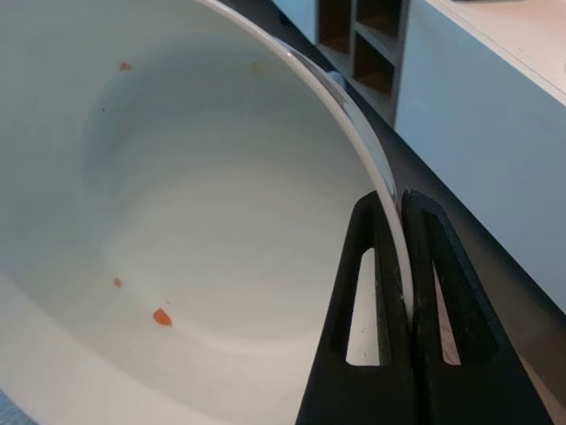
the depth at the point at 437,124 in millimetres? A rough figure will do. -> 898 mm
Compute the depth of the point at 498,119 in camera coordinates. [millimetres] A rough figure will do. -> 737 mm
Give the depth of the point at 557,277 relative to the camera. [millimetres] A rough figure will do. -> 723 mm
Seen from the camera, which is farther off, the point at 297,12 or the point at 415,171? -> The point at 297,12
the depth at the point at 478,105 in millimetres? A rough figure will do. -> 772 mm
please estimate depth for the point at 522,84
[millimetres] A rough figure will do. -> 668 mm
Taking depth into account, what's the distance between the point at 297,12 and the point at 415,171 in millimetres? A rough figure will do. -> 572 mm
